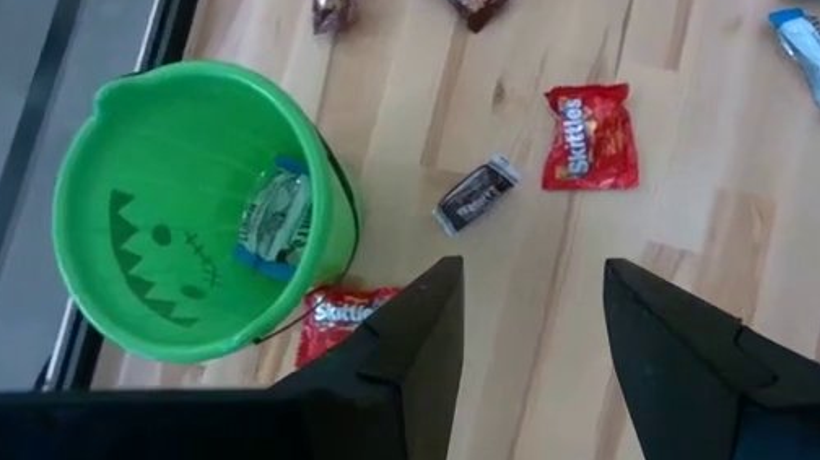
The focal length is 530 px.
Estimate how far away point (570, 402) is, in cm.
38.0
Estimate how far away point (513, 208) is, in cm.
39.8
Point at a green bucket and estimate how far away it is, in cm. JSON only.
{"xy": [143, 153], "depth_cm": 33.4}
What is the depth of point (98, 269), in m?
0.31
